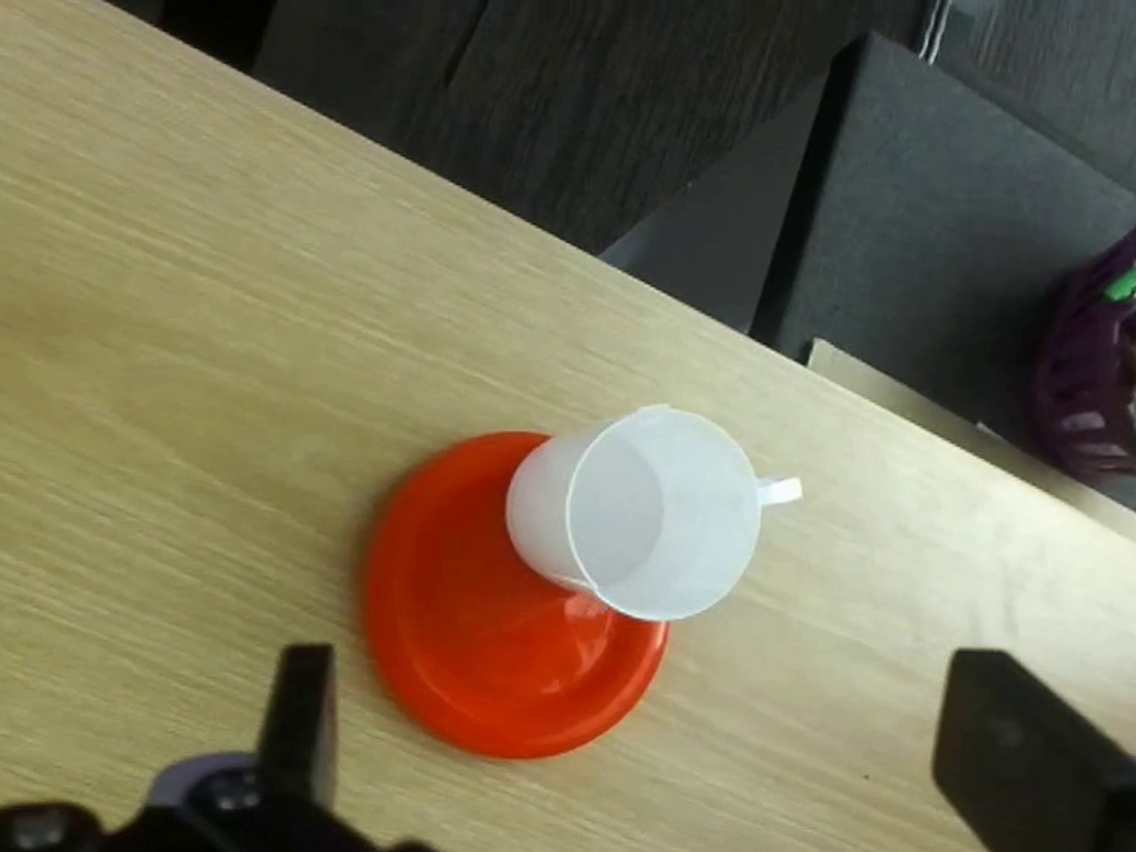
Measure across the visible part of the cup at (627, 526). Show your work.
Real size ≈ 7.6 cm
Endpoints: (583, 591), (703, 417)
Size in the image = √((703 − 583)² + (591 − 417)²) = 211 px
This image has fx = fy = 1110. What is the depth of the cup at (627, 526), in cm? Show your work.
Distance from the camera = focal length × real size / size in the image = 1110 × 7.6 / 211 = 40.0 cm
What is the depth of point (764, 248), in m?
0.789
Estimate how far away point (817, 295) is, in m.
0.740
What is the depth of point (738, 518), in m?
0.402
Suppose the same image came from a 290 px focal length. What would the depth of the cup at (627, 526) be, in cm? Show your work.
Distance from the camera = focal length × real size / size in the image = 290 × 7.6 / 211 = 10.4 cm
